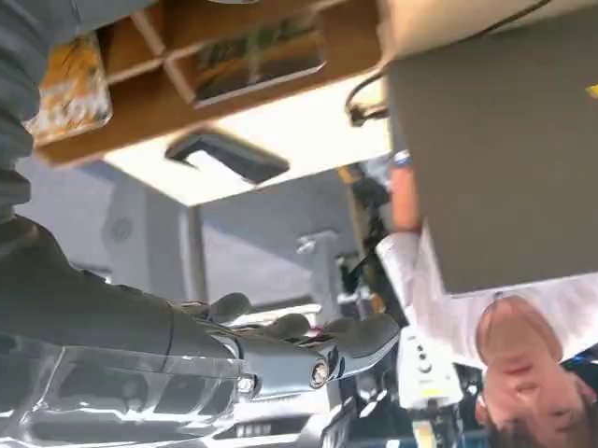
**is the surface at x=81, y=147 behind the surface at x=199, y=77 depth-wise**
Yes.

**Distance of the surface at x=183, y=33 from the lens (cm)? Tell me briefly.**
Somewhere near 17.8 cm.

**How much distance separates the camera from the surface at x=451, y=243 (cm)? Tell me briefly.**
26.8 cm.

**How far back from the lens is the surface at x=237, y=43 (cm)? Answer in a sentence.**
I'd estimate 16.9 cm.

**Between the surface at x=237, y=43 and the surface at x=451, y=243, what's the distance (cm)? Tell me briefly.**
Around 18.4 cm.

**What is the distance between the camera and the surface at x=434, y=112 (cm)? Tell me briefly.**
Looks like 33.7 cm.

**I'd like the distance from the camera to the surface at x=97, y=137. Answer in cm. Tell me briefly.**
Around 21.1 cm.

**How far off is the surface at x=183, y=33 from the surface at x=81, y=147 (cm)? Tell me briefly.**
Looks like 8.3 cm.

